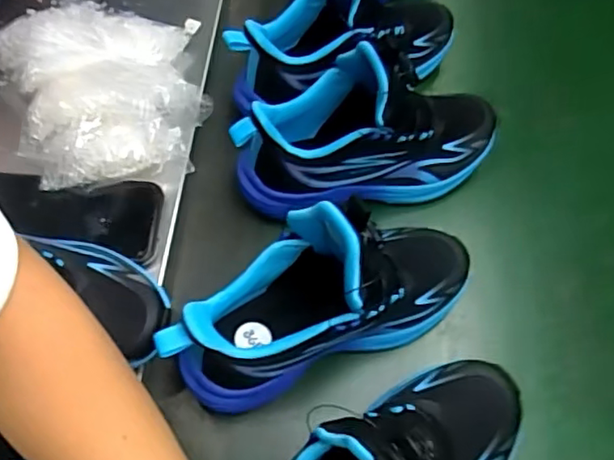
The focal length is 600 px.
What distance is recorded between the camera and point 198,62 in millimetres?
628

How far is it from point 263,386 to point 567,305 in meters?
0.27

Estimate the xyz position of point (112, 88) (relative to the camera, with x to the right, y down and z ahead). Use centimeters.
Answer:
(-16.7, -12.2, 50.1)

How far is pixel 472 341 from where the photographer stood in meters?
0.51

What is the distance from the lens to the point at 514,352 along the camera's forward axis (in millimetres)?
511

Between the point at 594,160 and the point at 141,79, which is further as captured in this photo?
the point at 594,160

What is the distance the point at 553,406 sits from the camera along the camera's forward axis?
49.3cm

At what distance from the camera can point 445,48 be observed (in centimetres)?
63.1

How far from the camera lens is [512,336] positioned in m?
0.52

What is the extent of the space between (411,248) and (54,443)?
1.001 ft

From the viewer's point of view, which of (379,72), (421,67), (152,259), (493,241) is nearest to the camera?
(379,72)

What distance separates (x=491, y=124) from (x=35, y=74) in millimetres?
410

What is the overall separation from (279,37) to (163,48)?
0.12m

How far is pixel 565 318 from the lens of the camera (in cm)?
52.7

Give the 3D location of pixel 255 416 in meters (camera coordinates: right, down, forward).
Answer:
(-0.041, 0.144, 0.467)

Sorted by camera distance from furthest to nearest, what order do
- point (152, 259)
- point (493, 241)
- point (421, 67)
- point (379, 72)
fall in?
point (421, 67)
point (493, 241)
point (152, 259)
point (379, 72)

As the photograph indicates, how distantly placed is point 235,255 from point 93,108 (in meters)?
0.18

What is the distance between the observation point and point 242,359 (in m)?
0.39

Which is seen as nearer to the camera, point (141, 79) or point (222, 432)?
point (222, 432)

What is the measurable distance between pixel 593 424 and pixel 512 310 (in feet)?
0.33

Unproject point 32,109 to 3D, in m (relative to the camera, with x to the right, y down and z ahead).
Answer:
(-0.238, -0.105, 0.503)

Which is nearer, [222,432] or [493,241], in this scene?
[222,432]

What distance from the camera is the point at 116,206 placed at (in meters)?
0.51
